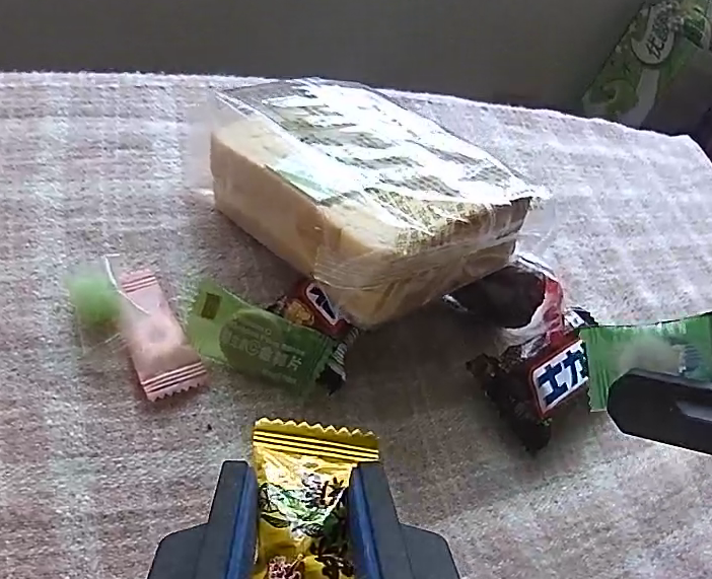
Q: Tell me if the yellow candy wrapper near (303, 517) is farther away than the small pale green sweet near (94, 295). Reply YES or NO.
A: NO.
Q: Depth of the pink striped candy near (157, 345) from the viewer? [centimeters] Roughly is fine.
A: 19 cm.
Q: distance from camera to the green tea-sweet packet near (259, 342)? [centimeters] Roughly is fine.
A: 20 cm.
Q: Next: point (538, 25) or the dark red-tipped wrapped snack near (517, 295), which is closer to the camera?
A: The dark red-tipped wrapped snack near (517, 295).
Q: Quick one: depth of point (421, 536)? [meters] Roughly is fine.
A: 0.10 m.
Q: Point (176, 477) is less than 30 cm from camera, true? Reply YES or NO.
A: YES.
